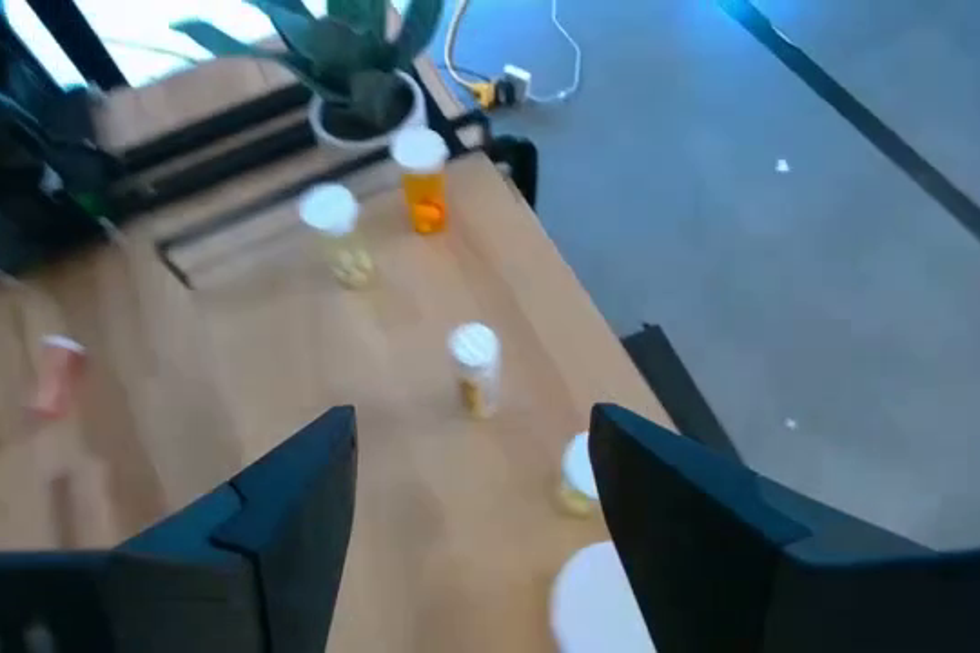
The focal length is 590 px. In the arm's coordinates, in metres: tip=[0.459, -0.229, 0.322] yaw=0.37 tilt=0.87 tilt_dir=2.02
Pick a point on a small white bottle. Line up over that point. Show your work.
Small white bottle: at (329, 207)
Going straight down, the gripper lands at: (488, 562)
Gap right in the image ≈ -0.067 m
Gap up in the image ≈ 0.153 m
Image right, in the arm's axes = (cos(yaw), sin(yaw)) = (cos(0.37), sin(0.37)) = (0.932, 0.362)
Image up, in the arm's axes = (-sin(yaw), cos(yaw)) = (-0.362, 0.932)
Move = gap right · image right + gap up · image up = -0.067 · (0.932, 0.362) + 0.153 · (-0.362, 0.932) = (-0.118, 0.118) m
New position = tip + move = (0.459, -0.229) + (-0.118, 0.118) = (0.341, -0.111) m
Length of the move = √((-0.118)² + 0.118²) = 0.167 m
Lined up before the move (within 0.02 m)? 0.167 ≥ 0.02, so no
